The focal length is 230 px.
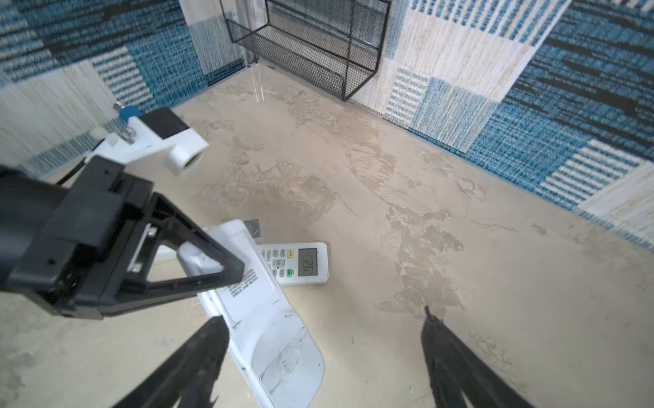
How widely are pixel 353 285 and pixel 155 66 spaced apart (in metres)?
0.61

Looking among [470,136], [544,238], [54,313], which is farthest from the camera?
[470,136]

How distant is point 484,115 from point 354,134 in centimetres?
24.8

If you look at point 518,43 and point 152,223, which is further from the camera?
point 518,43

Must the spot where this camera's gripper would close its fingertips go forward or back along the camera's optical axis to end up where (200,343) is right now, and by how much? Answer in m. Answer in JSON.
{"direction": "back", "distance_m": 0.017}

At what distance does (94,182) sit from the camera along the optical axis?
115 millimetres

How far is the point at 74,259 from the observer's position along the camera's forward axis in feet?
0.35

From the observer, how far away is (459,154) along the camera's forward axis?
50.5 cm

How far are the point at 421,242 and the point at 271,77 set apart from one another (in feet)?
1.75

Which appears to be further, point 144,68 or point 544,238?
point 144,68

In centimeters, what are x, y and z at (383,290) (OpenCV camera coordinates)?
(8.5, 11.8, 32.3)

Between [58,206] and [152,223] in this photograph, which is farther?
[152,223]

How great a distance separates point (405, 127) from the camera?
21.43 inches

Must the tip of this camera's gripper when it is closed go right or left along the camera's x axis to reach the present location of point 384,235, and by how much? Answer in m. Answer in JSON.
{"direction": "right", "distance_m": 0.100}

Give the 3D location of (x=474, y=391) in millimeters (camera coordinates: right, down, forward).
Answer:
(42, 50, 64)

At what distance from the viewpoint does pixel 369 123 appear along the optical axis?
1.714ft

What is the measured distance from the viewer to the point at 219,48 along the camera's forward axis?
24.32 inches

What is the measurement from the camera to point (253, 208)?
15.17 inches

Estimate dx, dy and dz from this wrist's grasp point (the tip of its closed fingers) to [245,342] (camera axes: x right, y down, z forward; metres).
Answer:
(-0.055, 0.045, 0.070)

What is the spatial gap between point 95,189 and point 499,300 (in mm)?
439

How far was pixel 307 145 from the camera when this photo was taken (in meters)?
0.47

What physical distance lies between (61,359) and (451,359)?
0.41 metres

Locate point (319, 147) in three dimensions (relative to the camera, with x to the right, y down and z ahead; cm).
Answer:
(-0.8, -10.4, 47.4)

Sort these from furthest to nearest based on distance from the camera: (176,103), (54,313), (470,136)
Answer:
(176,103), (470,136), (54,313)

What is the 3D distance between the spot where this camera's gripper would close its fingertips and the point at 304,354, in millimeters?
112

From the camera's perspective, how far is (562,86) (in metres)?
0.35

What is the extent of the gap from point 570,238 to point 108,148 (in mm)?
613
